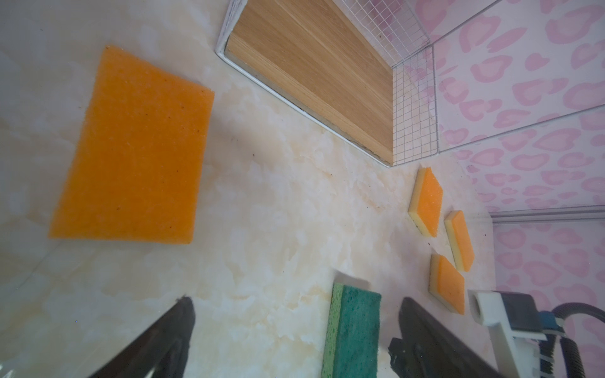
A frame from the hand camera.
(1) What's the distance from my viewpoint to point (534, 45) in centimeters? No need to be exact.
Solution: 41 cm
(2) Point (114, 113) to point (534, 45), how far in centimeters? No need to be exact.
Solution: 67 cm
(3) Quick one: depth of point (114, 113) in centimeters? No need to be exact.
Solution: 13 cm
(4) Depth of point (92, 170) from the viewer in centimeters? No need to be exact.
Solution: 12 cm
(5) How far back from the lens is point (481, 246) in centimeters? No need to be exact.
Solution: 64 cm
